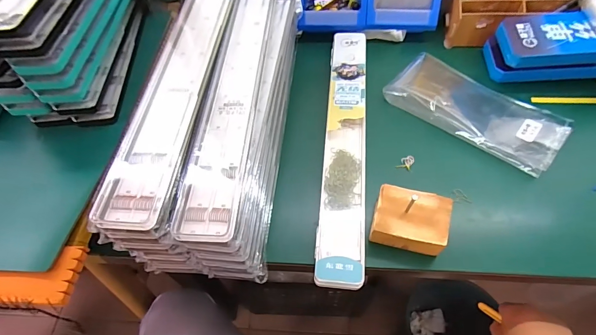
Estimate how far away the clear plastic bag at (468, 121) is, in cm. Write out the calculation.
Edge pixels: (399, 73), (558, 153)
Physical span ≈ 27.1 cm
Span in the image = √((558 − 399)² + (153 − 73)²) = 178 px
Focal length ≈ 340 px
Depth = focal length × physical span ÷ span in the image = 340 × 27.1 ÷ 178 = 51.8 cm
